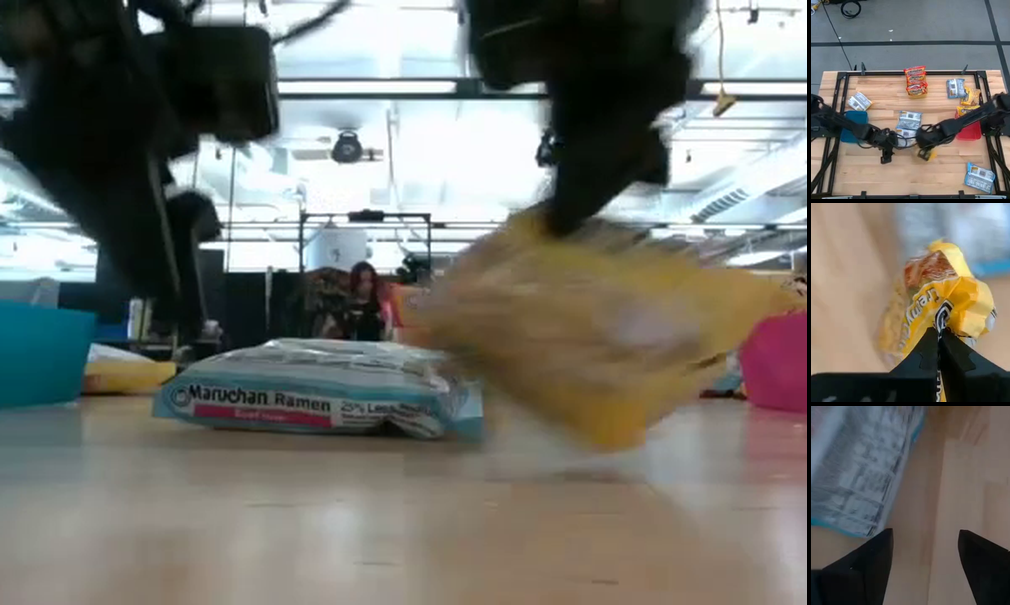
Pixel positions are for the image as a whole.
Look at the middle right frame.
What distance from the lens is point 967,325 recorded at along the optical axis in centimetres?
9.8

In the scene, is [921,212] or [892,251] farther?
[892,251]

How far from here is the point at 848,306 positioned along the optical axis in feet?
0.726

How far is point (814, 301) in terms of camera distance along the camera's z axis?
234mm

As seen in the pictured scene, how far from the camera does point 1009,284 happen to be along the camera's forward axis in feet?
0.568

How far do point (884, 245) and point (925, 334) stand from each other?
5.78 inches

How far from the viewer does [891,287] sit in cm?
20.6

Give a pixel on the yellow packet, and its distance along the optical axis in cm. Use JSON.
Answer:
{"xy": [946, 316], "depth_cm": 10.2}

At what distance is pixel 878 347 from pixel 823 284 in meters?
0.105

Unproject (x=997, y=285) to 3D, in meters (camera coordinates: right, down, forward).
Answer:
(0.089, -0.017, 0.176)

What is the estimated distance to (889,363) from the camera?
0.683 feet

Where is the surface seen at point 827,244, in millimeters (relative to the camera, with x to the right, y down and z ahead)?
(-103, -72, 228)

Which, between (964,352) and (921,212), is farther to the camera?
(921,212)

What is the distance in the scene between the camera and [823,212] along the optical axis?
229 millimetres

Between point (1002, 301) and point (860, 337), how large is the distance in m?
0.164

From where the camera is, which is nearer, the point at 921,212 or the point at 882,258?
the point at 921,212

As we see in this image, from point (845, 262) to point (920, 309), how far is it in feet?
0.477

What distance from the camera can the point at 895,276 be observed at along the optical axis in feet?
0.672
